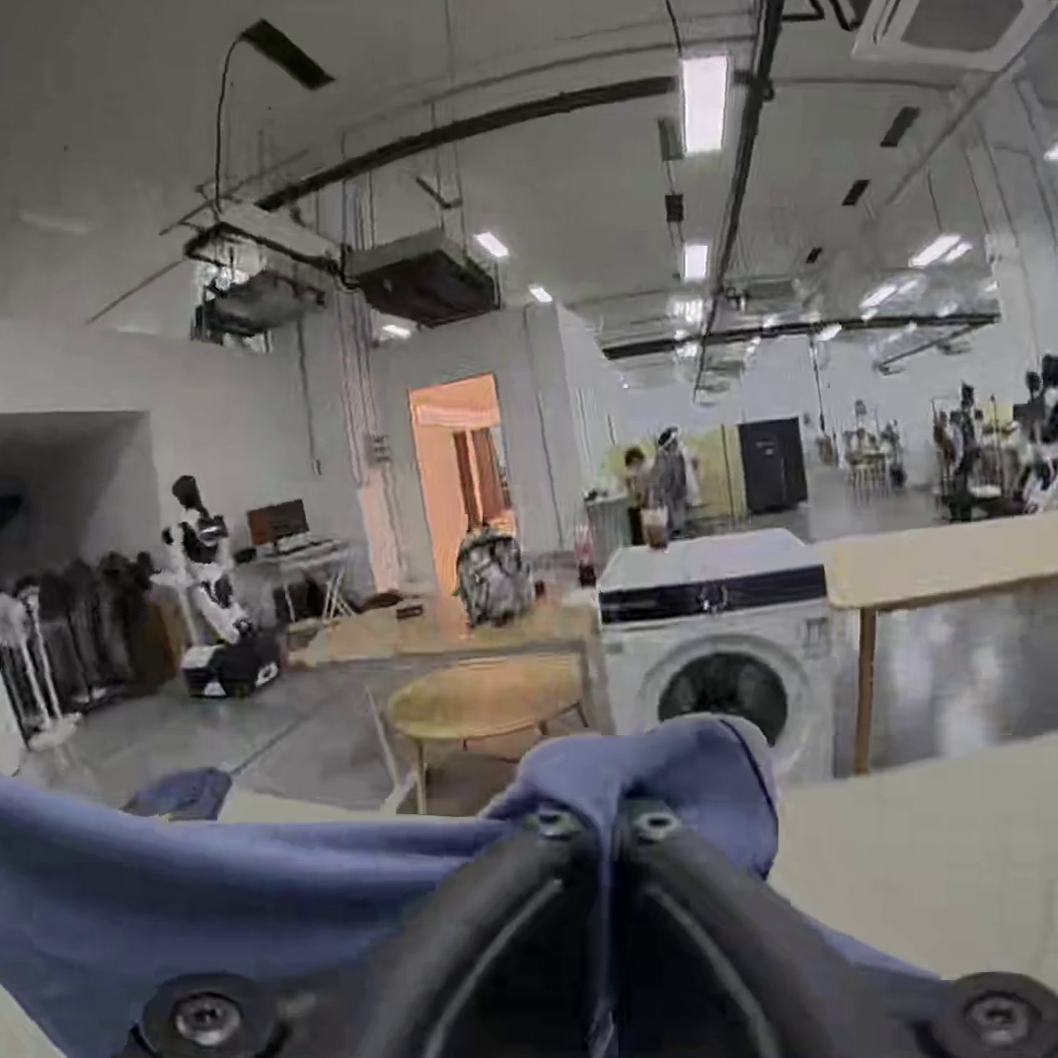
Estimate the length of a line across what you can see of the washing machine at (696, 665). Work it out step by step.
Physical span: about 59.5 cm
Opposite edges: (605, 676), (833, 650)
Span in the image = sqrt((833 - 605)^2 + (676 - 650)^2) = 229 px
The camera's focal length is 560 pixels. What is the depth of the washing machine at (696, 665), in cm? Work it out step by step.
Depth = focal length * physical span / span in the image = 560 * 59.5 / 229 = 145.5 cm
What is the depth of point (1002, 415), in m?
5.309
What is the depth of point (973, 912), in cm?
50.1
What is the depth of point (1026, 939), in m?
0.424
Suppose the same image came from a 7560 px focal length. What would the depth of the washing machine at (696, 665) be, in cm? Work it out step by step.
Depth = focal length * physical span / span in the image = 7560 * 59.5 / 229 = 1964.3 cm
